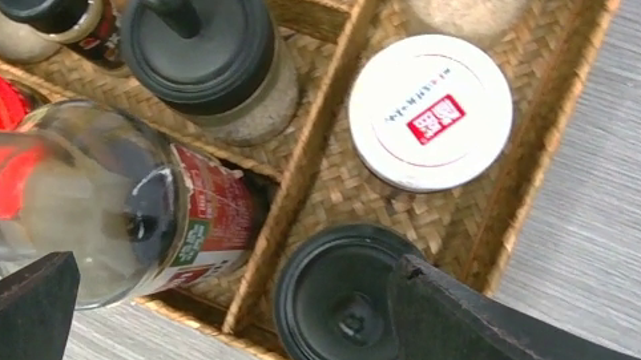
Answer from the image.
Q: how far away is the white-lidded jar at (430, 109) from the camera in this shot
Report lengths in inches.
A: It's about 9 in away.
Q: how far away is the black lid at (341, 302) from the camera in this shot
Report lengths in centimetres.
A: Approximately 21 cm.
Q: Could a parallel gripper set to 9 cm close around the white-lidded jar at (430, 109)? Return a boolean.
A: True
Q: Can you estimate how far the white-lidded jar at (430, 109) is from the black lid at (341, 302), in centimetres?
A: About 8 cm.
